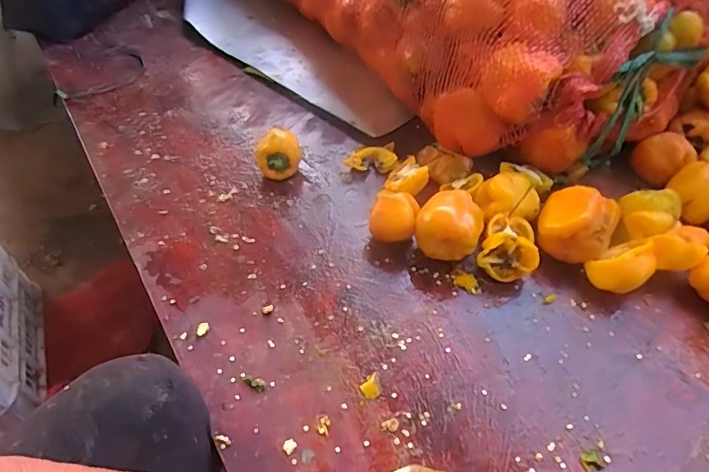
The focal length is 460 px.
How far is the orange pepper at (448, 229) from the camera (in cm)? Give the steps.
Edges: (448, 188), (448, 262)
Real span ≈ 8.2 cm
Apparent span = 262 - 188 = 74 px
Depth = focal length * real span / apparent span = 460 * 8.2 / 74 = 51.0 cm
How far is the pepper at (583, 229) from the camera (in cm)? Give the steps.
Edges: (536, 223), (617, 223)
Real span ≈ 8.9 cm
Apparent span = 617 - 536 = 81 px
Depth = focal length * real span / apparent span = 460 * 8.9 / 81 = 50.5 cm
